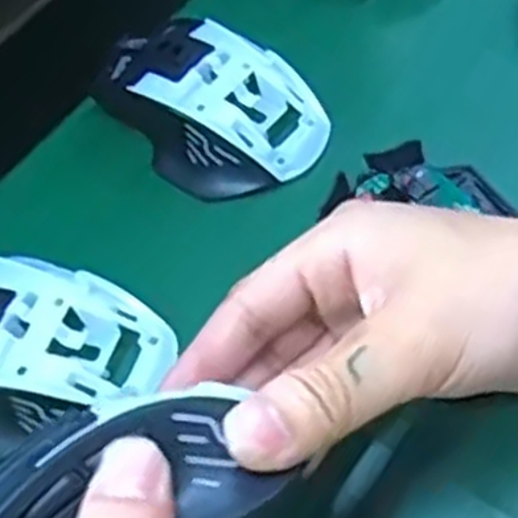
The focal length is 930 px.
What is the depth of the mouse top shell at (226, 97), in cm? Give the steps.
Opposite edges: (155, 29), (286, 184)
True size ~ 9.0 cm
Size in pixels = sqrt((286 - 155)**2 + (184 - 29)**2) = 203 px
Depth = focal length * true size / size in pixels = 930 * 9.0 / 203 = 41.2 cm
